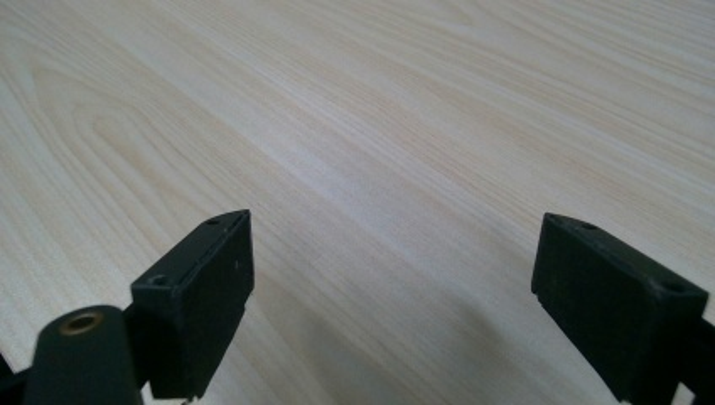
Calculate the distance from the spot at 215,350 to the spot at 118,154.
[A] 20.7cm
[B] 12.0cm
[B] 12.0cm
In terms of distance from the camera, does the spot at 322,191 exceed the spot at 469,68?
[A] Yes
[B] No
[B] No
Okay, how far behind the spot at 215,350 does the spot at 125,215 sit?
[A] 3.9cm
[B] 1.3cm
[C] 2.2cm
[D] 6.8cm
[D] 6.8cm
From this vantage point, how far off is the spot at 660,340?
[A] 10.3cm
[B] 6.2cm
[B] 6.2cm
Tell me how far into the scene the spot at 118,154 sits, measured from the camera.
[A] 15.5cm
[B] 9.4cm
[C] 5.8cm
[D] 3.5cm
[A] 15.5cm
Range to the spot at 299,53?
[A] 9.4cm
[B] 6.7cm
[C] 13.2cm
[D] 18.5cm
[D] 18.5cm
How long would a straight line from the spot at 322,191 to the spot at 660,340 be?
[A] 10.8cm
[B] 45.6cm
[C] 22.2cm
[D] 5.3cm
[A] 10.8cm
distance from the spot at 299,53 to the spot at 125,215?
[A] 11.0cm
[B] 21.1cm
[A] 11.0cm
